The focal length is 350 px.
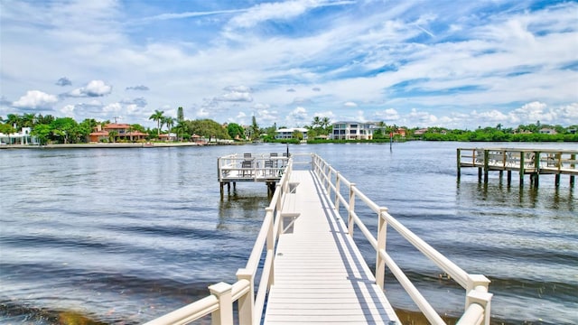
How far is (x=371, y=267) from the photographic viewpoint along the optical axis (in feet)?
30.7

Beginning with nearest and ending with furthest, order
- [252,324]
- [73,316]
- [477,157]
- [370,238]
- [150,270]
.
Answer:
[252,324] < [370,238] < [73,316] < [150,270] < [477,157]

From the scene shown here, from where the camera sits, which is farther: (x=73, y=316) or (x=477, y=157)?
(x=477, y=157)

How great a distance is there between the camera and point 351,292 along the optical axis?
15.7ft

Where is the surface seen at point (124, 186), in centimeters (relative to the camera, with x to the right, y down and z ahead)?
(-1269, 184, 2688)

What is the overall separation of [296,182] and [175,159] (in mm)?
50742

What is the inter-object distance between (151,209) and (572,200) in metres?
22.6

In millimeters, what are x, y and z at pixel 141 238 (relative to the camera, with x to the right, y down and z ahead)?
(-5359, 2770, 12672)

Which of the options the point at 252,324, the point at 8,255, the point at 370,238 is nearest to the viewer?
the point at 252,324

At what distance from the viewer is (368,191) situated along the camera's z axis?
23.2 metres

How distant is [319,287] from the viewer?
493cm

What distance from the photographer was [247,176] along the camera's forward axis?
20547 millimetres

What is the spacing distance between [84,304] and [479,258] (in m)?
10.2

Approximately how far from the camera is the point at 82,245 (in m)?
12.0

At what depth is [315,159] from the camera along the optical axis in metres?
20.4

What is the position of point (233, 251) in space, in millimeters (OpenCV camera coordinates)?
(-1755, 2810, 11031)

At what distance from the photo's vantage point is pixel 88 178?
32281 mm

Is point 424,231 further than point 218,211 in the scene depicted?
No

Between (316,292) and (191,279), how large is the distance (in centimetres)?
510

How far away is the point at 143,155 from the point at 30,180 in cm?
4067

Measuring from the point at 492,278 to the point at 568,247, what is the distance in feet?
14.7

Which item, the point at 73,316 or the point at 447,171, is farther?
the point at 447,171

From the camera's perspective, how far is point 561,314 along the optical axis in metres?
6.74
